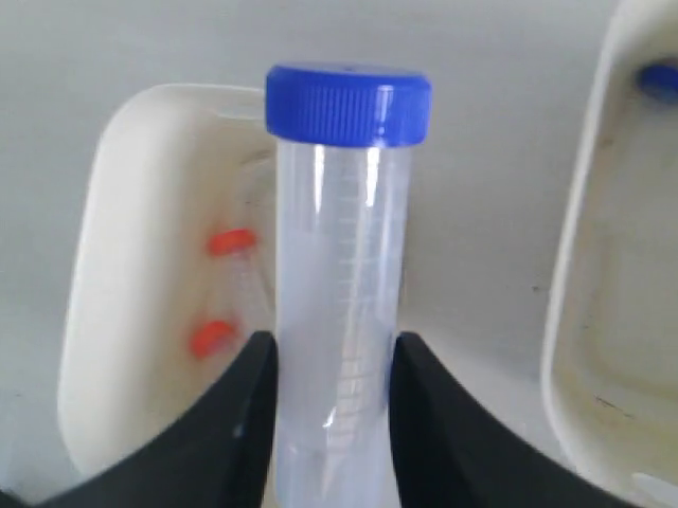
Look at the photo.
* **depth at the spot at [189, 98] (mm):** 321
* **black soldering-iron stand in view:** no
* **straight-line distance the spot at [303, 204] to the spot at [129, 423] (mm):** 303
